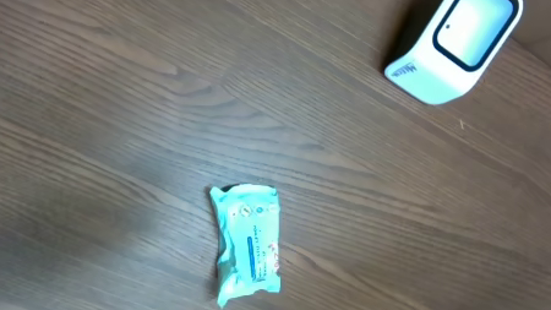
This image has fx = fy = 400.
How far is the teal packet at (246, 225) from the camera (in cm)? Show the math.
Real size ≈ 11.6 cm
Endpoints: (243, 184), (251, 293)
Size in pixels = √((251 - 243)² + (293 - 184)²) = 109 px
Distance from the camera = focal length · real size / size in pixels = 400 · 11.6 / 109 = 42.6 cm
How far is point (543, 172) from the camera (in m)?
0.562
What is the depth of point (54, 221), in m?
0.391
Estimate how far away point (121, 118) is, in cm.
40.3
